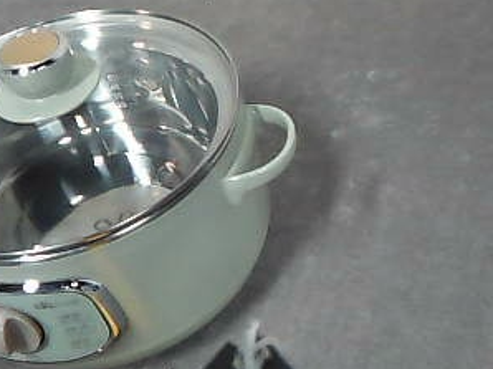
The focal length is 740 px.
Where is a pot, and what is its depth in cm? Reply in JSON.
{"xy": [85, 192], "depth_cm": 59.8}
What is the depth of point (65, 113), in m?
0.444
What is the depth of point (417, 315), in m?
0.502
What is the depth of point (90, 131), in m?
0.574
